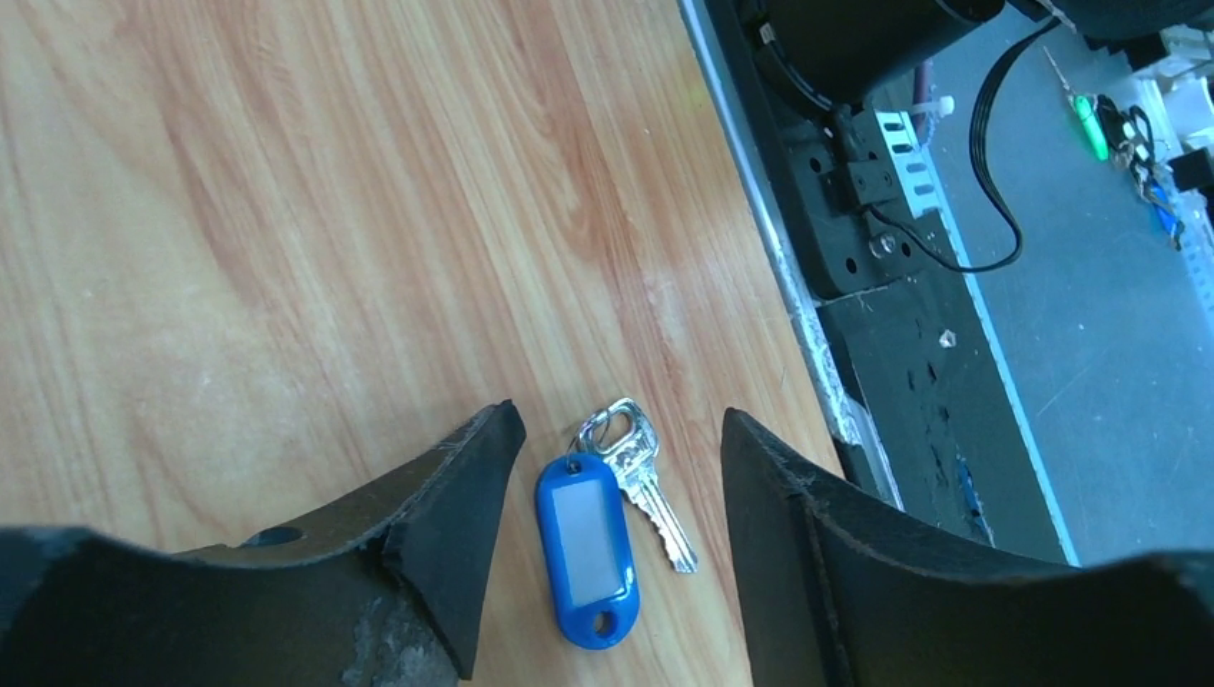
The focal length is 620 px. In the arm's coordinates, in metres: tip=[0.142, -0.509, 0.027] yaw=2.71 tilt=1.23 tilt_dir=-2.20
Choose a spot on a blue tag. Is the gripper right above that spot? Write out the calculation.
Blue tag: pixel (579, 504)
Where the gripper would land: (579, 431)
Error right in the image ≈ -0.001 m
Error up in the image ≈ -0.019 m
Image right, in the arm's axes = (cos(yaw), sin(yaw)) = (cos(2.71), sin(2.71)) = (-0.908, 0.418)
Image up, in the arm's axes = (-sin(yaw), cos(yaw)) = (-0.418, -0.908)
Move = error right * image right + error up * image up = -0.001 * (-0.908, 0.418) + (-0.019) * (-0.418, -0.908) = (0.009, 0.017) m
New position = tip + move = (0.142, -0.509) + (0.009, 0.017) = (0.151, -0.492) m
Distance to move = sqrt(0.009^2 + 0.017^2) = 0.019 m
Lined up (within 0.02 m)? 0.019 < 0.02, so yes
